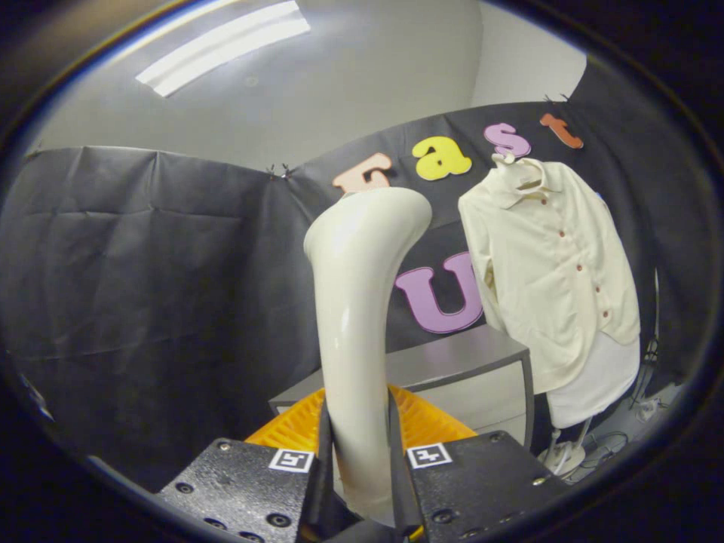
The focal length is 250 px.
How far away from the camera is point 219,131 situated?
142.7cm

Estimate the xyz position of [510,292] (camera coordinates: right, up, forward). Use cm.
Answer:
(31.9, -4.8, 46.4)

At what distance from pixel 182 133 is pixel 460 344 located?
95.83 inches

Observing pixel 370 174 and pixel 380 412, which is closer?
pixel 380 412

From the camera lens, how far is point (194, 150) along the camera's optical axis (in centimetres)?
144.2

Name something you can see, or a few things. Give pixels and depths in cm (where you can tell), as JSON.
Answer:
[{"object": "cream button-up shirt", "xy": [551, 280], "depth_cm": 43.3}, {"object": "cream garment steamer", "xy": [356, 301]}, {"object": "grey cabinet", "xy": [461, 361], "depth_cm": 37.8}]

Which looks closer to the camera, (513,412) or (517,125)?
(513,412)

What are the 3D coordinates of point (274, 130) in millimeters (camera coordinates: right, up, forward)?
(-639, 1193, 1454)

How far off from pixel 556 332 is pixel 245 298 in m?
0.795

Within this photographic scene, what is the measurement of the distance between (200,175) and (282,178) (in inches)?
19.58

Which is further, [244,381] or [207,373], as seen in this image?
[244,381]

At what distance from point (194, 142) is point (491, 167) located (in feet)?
6.991

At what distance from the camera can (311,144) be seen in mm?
1465

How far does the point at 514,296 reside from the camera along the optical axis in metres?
0.457

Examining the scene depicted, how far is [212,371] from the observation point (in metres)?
0.453

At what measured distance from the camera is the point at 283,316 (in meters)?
0.715

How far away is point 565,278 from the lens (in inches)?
16.55

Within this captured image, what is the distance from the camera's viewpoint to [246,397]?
0.490 metres
